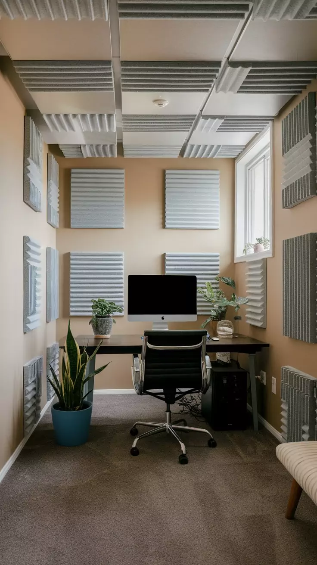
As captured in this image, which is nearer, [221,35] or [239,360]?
[221,35]

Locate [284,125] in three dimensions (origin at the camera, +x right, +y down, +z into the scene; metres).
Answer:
(0.99, -1.25, 3.25)

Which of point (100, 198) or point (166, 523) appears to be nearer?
point (166, 523)

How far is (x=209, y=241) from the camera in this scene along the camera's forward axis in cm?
487

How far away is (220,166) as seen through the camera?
4.87 m

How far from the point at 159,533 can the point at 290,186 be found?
8.09 ft

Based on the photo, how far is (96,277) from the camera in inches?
187

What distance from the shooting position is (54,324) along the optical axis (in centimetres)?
470

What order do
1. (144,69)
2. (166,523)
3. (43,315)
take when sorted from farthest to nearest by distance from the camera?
1. (43,315)
2. (144,69)
3. (166,523)

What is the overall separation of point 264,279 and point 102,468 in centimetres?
210

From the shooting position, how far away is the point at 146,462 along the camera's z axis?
298cm

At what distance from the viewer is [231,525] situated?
86.6 inches

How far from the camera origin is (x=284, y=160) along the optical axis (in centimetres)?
327

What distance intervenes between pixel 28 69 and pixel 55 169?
6.10ft

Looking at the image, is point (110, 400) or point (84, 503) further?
point (110, 400)

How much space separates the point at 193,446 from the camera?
3.28 metres

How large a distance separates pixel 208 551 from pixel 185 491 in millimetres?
592

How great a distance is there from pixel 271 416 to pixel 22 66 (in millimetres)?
3288

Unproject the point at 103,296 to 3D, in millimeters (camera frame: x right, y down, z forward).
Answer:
(-645, 163, 4781)

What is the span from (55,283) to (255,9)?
3221 mm

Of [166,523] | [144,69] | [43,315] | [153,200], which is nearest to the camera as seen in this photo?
[166,523]

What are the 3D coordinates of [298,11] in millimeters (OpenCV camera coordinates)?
(713, -1383, 2092)

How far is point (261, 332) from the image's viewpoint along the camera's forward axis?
3.85m
